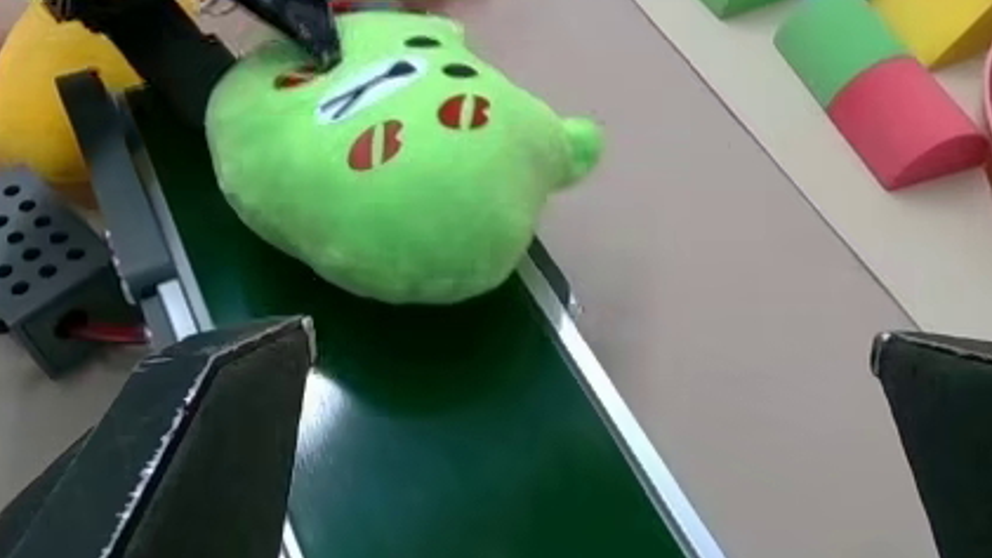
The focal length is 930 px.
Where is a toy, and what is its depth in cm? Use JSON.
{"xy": [411, 163], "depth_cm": 23.4}
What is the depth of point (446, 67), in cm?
24.9
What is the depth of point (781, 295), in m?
0.352
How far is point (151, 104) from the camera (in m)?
0.302
